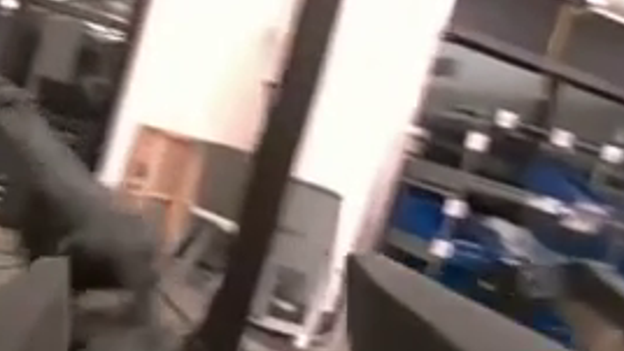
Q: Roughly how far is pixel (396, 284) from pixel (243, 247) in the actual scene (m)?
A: ~0.710m
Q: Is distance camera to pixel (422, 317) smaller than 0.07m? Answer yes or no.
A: No
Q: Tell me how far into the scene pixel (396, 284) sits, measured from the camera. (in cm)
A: ~9.7cm
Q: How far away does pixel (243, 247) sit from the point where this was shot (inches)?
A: ~31.5in
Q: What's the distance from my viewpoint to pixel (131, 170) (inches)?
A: ~203.2in
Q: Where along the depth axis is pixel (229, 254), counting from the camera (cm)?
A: ~79.8cm
